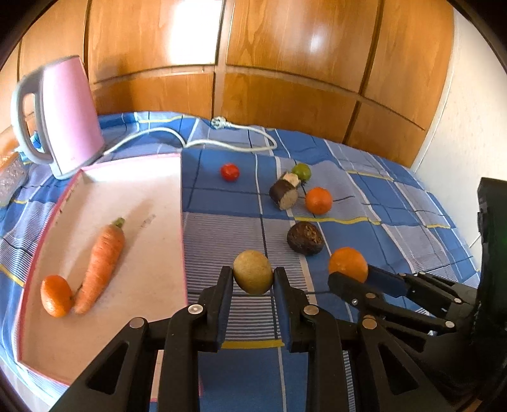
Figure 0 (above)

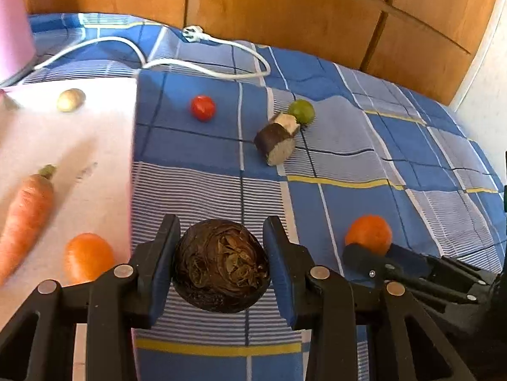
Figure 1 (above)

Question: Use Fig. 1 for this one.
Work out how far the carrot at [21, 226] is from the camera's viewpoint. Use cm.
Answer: 13.8 cm

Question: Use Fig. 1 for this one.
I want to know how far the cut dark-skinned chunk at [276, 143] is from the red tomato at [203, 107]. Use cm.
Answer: 9.1 cm

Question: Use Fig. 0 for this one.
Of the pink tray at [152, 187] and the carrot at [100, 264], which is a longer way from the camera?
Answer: the pink tray

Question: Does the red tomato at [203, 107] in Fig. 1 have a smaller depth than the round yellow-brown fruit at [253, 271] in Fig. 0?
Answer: no

